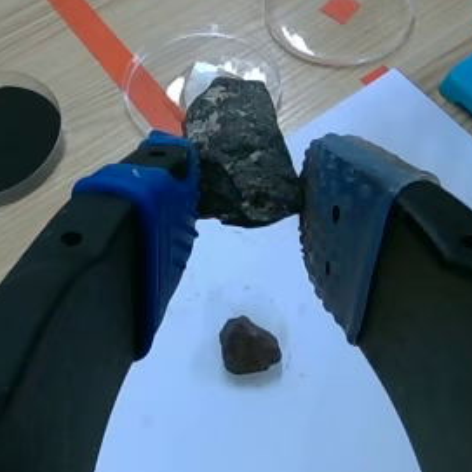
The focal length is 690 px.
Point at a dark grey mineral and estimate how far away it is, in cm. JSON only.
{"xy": [249, 347], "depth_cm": 30.3}
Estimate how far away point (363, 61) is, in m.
0.406
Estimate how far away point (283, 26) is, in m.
0.426
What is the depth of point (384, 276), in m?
0.115
